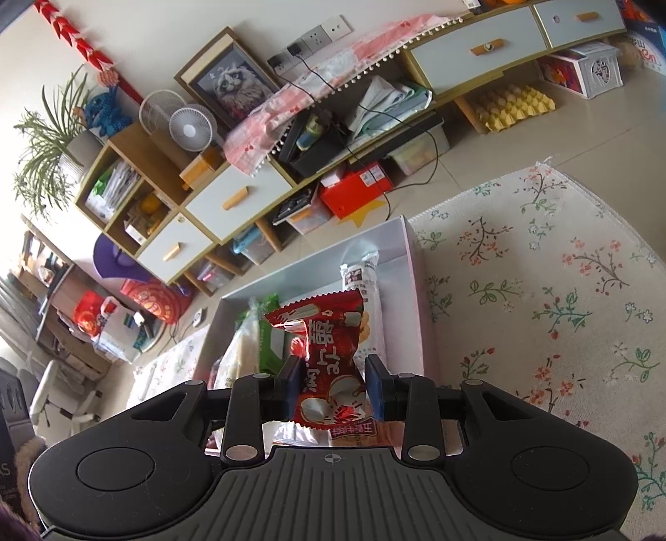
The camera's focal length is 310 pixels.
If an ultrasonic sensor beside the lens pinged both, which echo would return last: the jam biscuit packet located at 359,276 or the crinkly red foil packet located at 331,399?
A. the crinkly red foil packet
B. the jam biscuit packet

B.

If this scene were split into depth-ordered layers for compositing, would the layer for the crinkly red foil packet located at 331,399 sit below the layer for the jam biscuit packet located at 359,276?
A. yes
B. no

B.

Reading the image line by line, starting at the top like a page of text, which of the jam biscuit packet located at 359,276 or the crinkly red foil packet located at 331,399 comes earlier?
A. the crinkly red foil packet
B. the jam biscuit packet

B.

